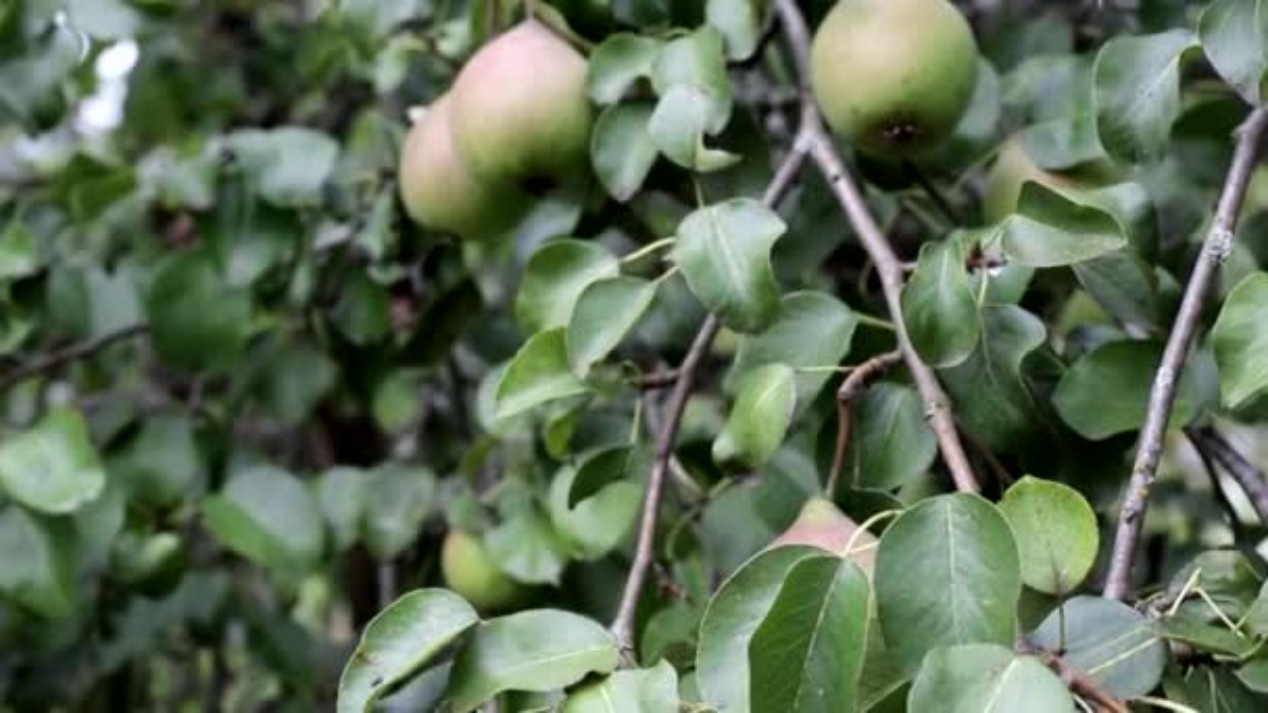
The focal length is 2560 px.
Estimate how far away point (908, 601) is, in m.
0.867
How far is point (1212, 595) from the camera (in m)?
0.956
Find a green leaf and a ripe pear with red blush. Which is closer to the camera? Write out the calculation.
Green leaf: at (947, 578), depth ≈ 86.3 cm
Ripe pear with red blush: at (524, 109), depth ≈ 114.5 cm
Depths: 86.3 < 114.5
Answer: green leaf
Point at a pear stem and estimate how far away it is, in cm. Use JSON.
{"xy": [847, 411], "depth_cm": 99.1}
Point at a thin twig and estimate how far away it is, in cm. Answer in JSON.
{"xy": [672, 432], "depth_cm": 105.7}
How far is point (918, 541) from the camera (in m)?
0.872
